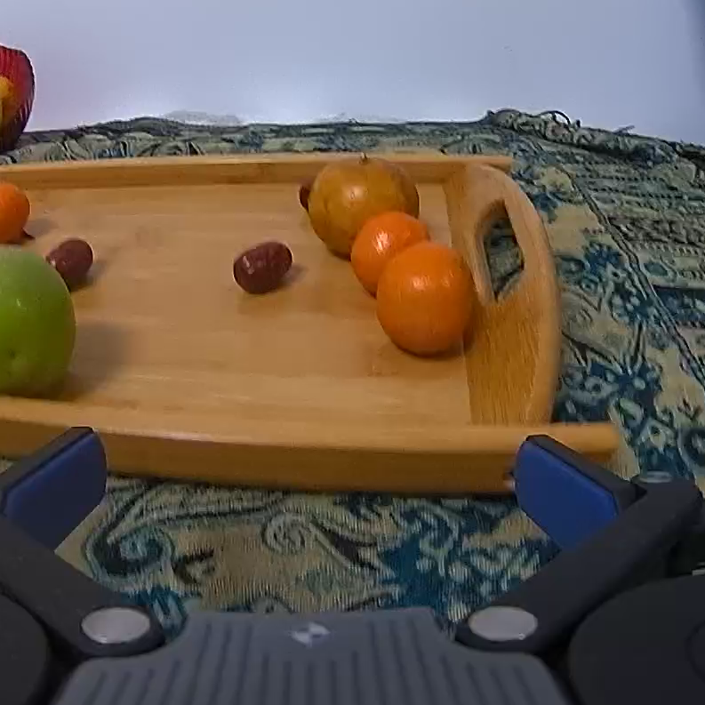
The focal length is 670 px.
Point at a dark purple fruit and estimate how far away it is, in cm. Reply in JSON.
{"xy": [258, 272], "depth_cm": 30.1}
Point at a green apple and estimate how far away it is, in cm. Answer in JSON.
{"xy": [1, 320], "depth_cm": 21.6}
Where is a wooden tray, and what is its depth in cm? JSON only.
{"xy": [194, 376], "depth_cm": 25.7}
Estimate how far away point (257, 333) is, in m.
0.28
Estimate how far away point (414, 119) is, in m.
0.70
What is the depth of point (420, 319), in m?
0.24
